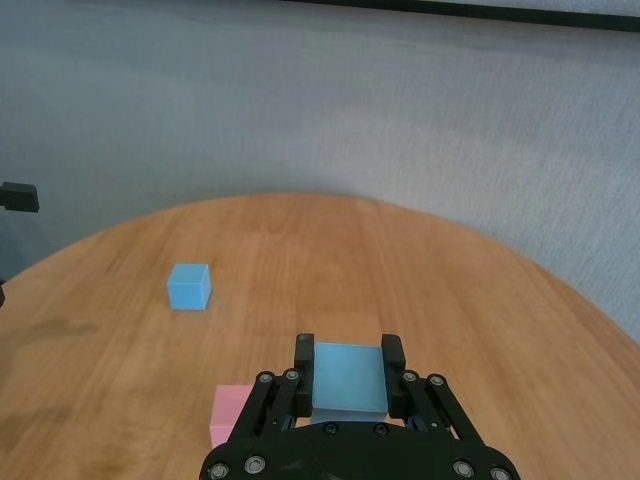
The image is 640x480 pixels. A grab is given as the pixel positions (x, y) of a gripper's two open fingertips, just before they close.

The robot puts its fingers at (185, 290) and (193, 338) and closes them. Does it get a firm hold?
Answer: No

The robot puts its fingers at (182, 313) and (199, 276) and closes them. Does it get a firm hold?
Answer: Yes

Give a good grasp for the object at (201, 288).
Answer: [[162, 293], [219, 294]]

